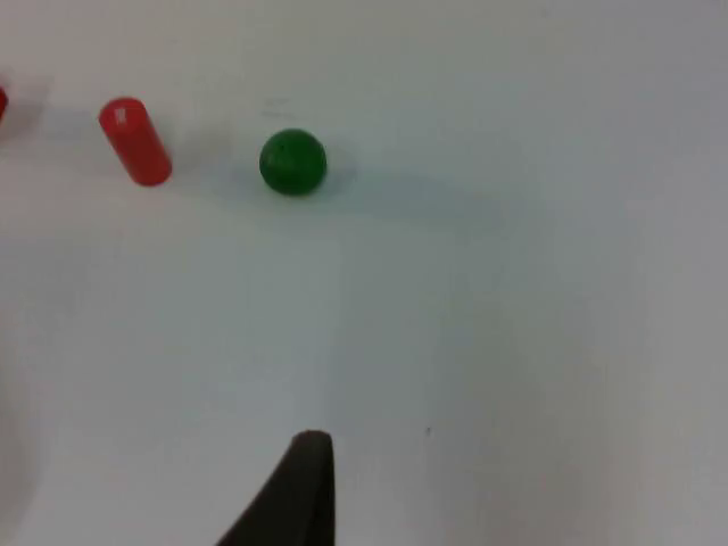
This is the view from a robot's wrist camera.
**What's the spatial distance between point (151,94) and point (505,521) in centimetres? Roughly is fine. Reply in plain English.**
The vector from point (151,94) to point (505,521) has a length of 38 cm.

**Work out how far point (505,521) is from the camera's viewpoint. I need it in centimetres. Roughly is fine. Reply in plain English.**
Seen from the camera, point (505,521) lies at a depth of 37 cm.

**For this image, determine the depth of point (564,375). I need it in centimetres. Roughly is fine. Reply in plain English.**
Point (564,375) has a depth from the camera of 41 cm.

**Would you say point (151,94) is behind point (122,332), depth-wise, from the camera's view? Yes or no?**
Yes

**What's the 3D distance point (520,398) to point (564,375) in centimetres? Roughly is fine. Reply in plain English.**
Point (520,398) and point (564,375) sit about 3 cm from each other.

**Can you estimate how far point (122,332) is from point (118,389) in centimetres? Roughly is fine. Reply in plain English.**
The vector from point (118,389) to point (122,332) has a length of 4 cm.

